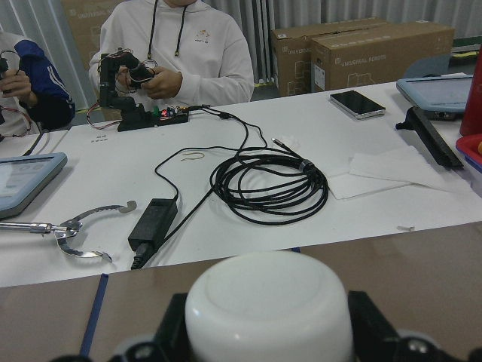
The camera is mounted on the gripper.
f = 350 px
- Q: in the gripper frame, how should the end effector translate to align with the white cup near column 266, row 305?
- Go 0.1 in to the left and 0.9 in up.
